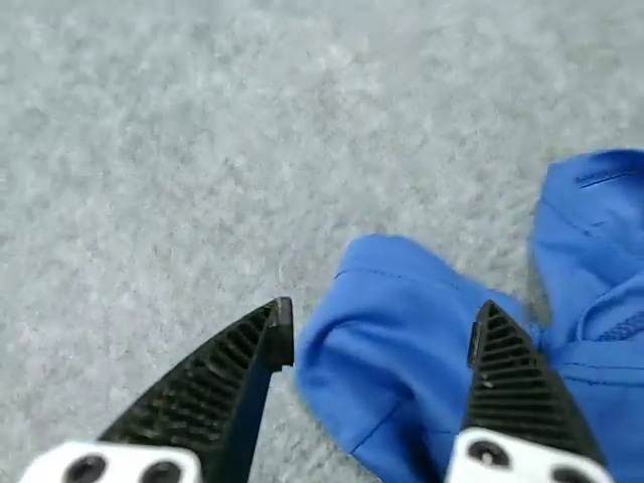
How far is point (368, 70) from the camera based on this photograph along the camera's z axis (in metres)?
0.245

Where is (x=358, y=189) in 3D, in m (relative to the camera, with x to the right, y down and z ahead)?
(0.024, -0.023, 0.229)

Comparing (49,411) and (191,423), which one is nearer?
(191,423)

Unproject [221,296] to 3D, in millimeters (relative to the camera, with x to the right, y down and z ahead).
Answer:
(-43, 29, 221)

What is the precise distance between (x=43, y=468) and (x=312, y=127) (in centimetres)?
19.8

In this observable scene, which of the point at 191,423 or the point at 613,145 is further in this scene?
the point at 613,145

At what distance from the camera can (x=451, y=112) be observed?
0.234 meters

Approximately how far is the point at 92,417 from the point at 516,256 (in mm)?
211

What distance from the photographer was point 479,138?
22.9 centimetres

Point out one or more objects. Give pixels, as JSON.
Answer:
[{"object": "blue shirt", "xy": [392, 302]}]

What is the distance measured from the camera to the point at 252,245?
8.91 inches

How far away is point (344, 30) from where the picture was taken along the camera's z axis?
0.830 feet

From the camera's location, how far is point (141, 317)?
0.223 meters

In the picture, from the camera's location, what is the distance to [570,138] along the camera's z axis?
0.225 m

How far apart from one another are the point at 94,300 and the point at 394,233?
0.152m

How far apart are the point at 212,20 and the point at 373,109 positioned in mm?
108

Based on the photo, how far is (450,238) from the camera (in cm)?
21.9
